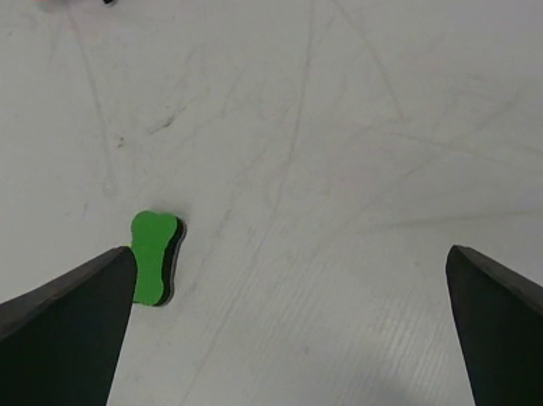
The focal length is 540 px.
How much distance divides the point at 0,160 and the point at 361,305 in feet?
1.22

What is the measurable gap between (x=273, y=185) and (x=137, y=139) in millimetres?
138

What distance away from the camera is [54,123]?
516 millimetres

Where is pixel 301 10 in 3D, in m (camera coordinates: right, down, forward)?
(0.026, -0.166, 0.464)

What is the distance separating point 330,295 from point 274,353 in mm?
56

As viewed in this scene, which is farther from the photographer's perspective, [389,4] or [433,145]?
[389,4]

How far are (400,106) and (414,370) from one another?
0.627 ft

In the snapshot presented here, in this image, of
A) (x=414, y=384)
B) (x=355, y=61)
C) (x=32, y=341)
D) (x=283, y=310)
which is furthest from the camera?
(x=355, y=61)

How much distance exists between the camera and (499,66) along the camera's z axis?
15.40 inches

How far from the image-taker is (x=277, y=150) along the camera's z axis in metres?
0.43

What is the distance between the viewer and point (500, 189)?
1.193 ft

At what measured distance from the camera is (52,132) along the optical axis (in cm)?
51.3

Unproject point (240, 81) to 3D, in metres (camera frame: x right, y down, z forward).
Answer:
(-0.026, -0.103, 0.461)

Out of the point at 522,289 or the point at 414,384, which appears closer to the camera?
the point at 522,289

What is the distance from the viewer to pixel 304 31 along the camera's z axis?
1.495ft

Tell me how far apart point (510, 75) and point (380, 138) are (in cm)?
10.4

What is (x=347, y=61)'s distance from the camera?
1.421 feet

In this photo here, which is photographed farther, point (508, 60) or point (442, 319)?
point (508, 60)

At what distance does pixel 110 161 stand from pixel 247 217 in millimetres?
143

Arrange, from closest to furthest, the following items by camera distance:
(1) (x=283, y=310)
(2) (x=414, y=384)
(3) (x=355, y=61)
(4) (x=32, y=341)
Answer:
1. (4) (x=32, y=341)
2. (2) (x=414, y=384)
3. (1) (x=283, y=310)
4. (3) (x=355, y=61)

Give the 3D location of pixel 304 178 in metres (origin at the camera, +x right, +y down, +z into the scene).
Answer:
(0.025, -0.019, 0.414)

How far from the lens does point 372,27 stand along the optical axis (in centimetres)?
43.6

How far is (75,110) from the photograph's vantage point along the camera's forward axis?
511mm
